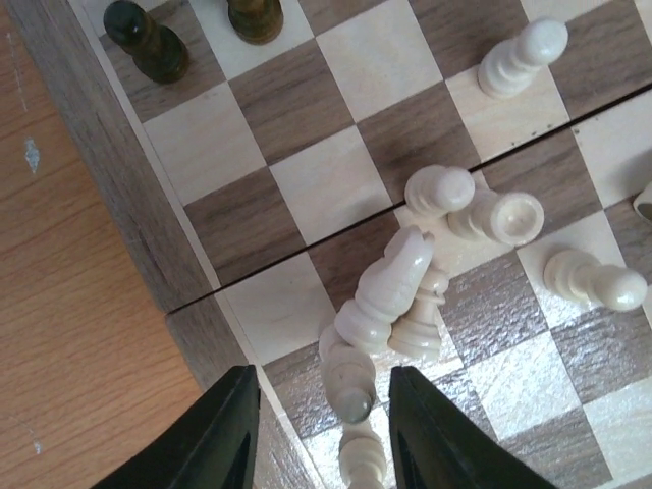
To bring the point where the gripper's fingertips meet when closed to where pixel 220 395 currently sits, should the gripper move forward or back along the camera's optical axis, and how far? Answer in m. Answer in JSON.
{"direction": "back", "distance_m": 0.021}

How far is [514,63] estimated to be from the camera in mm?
105

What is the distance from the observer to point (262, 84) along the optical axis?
125mm

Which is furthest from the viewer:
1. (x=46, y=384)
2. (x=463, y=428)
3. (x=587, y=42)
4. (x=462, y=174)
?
(x=46, y=384)

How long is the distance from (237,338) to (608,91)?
5.58 inches

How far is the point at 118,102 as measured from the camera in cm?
12.6

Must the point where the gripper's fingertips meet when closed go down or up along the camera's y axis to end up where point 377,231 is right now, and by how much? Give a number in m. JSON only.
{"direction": "up", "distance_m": 0.039}

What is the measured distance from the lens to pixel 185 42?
0.124 meters

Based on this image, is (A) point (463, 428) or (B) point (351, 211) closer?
(A) point (463, 428)

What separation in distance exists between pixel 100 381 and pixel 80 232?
0.061 metres

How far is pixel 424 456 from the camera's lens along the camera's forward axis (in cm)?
6.5

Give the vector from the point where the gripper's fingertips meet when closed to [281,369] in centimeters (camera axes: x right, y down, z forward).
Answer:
(-1.4, 0.7, 3.8)

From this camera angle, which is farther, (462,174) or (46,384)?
(46,384)

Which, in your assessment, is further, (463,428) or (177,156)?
(177,156)

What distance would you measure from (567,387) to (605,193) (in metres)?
0.066

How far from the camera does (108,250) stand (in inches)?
6.16

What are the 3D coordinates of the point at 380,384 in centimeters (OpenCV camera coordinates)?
(2.0, 4.7, 13.4)

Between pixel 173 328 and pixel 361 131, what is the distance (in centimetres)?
8.9

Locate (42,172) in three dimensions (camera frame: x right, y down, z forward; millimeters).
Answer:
(-109, -29, 154)

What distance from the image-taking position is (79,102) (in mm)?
126

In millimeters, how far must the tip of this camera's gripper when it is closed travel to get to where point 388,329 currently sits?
32

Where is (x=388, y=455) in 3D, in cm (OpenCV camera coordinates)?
(2.3, 7.3, 13.7)

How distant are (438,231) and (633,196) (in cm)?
6.3

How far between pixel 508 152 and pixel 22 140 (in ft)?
0.584

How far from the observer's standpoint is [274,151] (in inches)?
4.98

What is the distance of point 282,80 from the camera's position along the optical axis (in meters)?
0.124

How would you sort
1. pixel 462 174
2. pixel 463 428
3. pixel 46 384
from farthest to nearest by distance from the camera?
pixel 46 384 → pixel 462 174 → pixel 463 428
